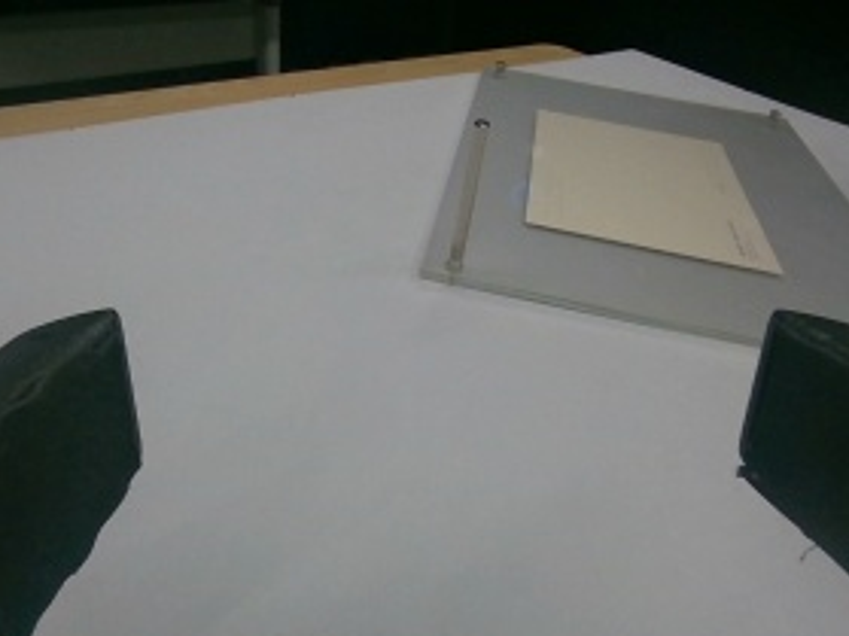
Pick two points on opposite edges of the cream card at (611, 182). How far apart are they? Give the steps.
Actual span ≈ 13.3 cm
Endpoints: (533, 167), (751, 209)
Span in the image = √((751 − 533)² + (209 − 167)²) = 222 px
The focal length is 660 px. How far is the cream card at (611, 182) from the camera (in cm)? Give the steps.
Depth = focal length × actual span ÷ span in the image = 660 × 13.3 ÷ 222 = 39.5 cm
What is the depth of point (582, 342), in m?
0.27
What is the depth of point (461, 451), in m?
0.22
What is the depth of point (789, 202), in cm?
41.2
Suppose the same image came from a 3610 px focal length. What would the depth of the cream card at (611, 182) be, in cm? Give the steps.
Depth = focal length × actual span ÷ span in the image = 3610 × 13.3 ÷ 222 = 216.3 cm
